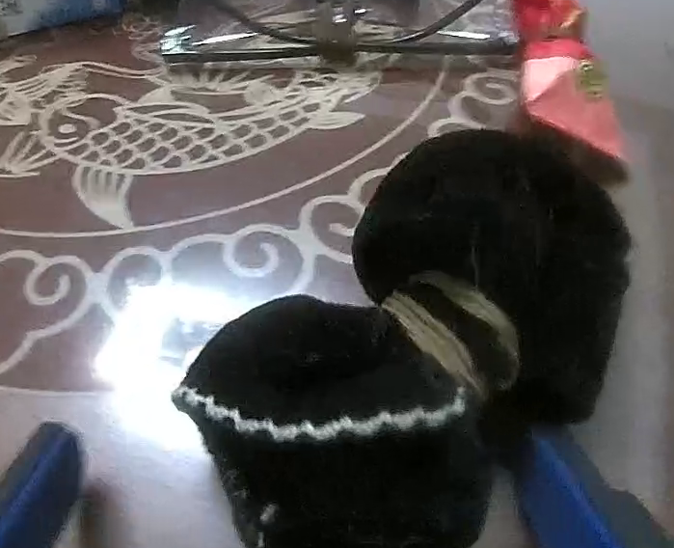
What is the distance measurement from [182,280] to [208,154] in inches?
1.93

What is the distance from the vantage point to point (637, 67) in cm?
21.5

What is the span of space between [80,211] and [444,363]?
0.124 meters

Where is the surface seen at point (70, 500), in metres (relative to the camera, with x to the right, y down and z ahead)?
(-0.051, 0.044, 0.101)

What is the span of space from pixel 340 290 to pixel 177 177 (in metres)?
0.065

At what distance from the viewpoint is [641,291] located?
148 millimetres

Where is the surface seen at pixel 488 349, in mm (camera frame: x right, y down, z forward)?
(27, 13, 102)

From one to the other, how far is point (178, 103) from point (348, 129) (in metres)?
0.062

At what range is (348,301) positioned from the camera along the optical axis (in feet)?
0.483

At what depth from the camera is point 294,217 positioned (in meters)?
0.164

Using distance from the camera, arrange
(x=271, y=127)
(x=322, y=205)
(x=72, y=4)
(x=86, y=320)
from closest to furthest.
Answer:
(x=86, y=320)
(x=322, y=205)
(x=271, y=127)
(x=72, y=4)

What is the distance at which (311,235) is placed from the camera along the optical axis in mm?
160

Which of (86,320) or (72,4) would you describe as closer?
(86,320)

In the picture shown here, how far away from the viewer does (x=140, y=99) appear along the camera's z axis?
7.89 inches

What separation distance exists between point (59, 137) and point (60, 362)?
9.3 cm

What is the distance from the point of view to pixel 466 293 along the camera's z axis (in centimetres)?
10.4

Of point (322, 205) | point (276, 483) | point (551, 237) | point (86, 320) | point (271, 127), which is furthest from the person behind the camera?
point (271, 127)

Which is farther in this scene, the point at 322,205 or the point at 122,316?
the point at 322,205

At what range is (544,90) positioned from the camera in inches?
6.43

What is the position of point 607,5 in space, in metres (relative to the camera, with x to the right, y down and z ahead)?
(0.136, -0.131, 0.249)

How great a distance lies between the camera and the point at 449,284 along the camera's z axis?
0.348 feet

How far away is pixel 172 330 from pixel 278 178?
0.058 m

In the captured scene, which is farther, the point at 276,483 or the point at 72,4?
the point at 72,4
